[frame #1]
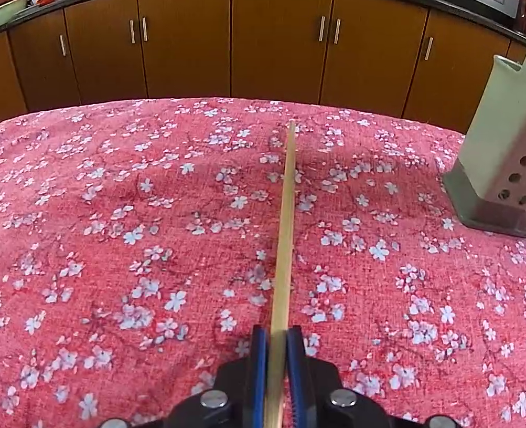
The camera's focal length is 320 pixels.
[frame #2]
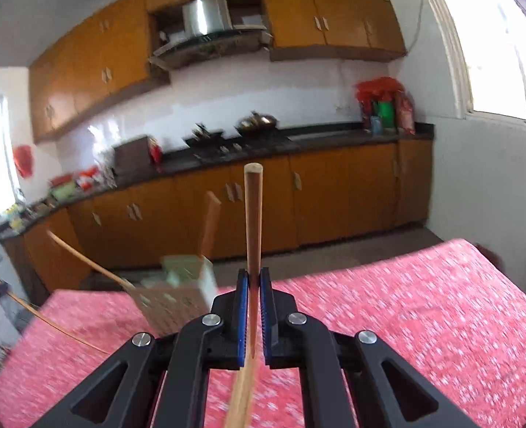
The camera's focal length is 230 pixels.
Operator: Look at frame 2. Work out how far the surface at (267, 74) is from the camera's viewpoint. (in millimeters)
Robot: 1654 mm
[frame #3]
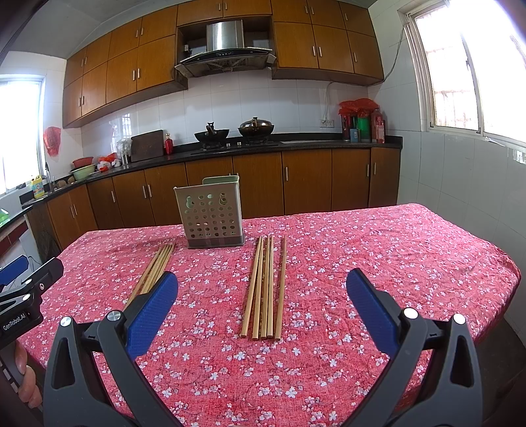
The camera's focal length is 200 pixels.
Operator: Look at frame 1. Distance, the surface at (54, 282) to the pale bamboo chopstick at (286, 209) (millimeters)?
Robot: 128 mm
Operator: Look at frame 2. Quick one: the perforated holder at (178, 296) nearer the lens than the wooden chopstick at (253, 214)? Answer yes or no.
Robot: No
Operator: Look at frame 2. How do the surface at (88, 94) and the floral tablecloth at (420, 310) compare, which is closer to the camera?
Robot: The floral tablecloth at (420, 310)
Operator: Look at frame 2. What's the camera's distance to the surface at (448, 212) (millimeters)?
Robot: 1289 mm
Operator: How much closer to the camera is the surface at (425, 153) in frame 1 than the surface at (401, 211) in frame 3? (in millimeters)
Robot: 309 mm
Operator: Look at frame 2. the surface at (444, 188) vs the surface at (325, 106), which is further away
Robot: The surface at (325, 106)
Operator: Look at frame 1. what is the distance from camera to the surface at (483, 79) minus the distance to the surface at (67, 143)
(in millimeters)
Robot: 863 mm
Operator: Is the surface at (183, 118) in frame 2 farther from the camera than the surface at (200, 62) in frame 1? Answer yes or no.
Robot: Yes
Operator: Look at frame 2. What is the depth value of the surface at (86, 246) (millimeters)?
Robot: 1579 mm
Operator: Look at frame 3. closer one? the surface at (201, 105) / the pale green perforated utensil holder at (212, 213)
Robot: The pale green perforated utensil holder at (212, 213)
